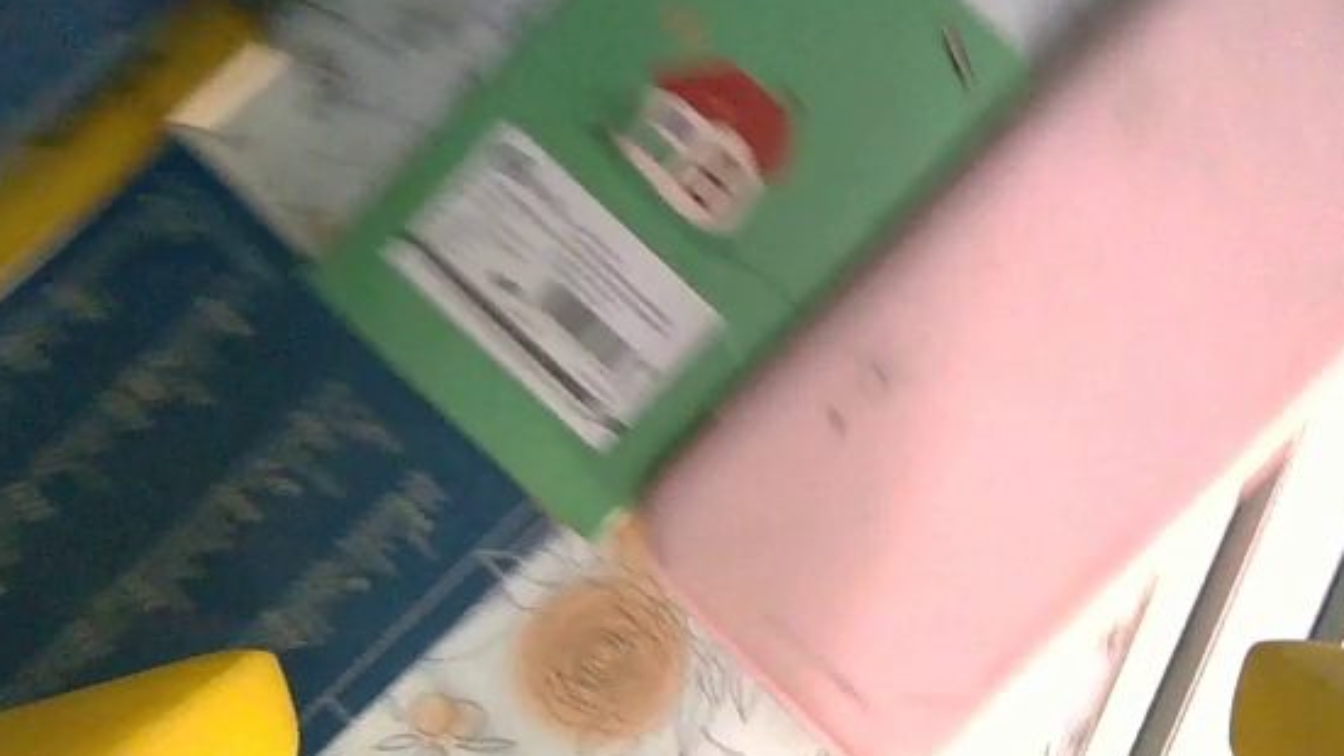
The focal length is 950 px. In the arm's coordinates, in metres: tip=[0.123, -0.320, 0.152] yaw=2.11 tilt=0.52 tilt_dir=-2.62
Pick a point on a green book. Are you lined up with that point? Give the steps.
Green book: pixel (664, 171)
Spot straight below the gripper: (753, 539)
Error right in the image ≈ -0.018 m
Error up in the image ≈ 0.081 m
Image right, in the arm's axes = (cos(yaw), sin(yaw)) = (cos(2.11), sin(2.11)) = (-0.513, 0.858)
Image up, in the arm's axes = (-sin(yaw), cos(yaw)) = (-0.858, -0.513)
Move = error right × image right + error up × image up = -0.018 × (-0.513, 0.858) + 0.081 × (-0.858, -0.513) = (-0.060, -0.057) m
Target = tip + move = (0.123, -0.320) + (-0.060, -0.057) = (0.063, -0.377) m
Length of the move = √((-0.060)² + (-0.057)²) = 0.083 m
Lined up (within 0.02 m)? 0.083 ≥ 0.02, so no
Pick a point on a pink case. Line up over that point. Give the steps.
Pink case: pixel (1054, 318)
Spot straight below the gripper: (753, 539)
Error right in the image ≈ 0.064 m
Error up in the image ≈ 0.045 m
Image right, in the arm's axes = (cos(yaw), sin(yaw)) = (cos(2.11), sin(2.11)) = (-0.513, 0.858)
Image up, in the arm's axes = (-sin(yaw), cos(yaw)) = (-0.858, -0.513)
Move = error right × image right + error up × image up = 0.064 × (-0.513, 0.858) + 0.045 × (-0.858, -0.513) = (-0.071, 0.032) m
Target = tip + move = (0.123, -0.320) + (-0.071, 0.032) = (0.052, -0.288) m
Length of the move = √((-0.071)² + 0.032²) = 0.078 m
Lined up to begin with (within 0.02 m)? 0.078 ≥ 0.02, so no
